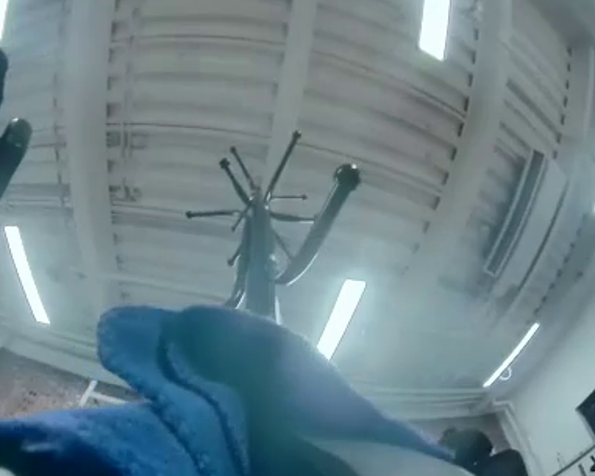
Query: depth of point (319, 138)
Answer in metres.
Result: ~2.04 m
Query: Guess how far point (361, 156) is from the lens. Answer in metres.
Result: ~2.14 m
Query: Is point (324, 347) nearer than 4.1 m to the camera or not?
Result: Yes
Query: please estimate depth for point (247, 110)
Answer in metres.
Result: ~1.87 m
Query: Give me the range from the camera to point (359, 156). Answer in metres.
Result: ~2.14 m
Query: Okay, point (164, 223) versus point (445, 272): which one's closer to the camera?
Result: Point (164, 223)
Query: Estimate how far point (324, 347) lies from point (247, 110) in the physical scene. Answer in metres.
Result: ~2.16 m
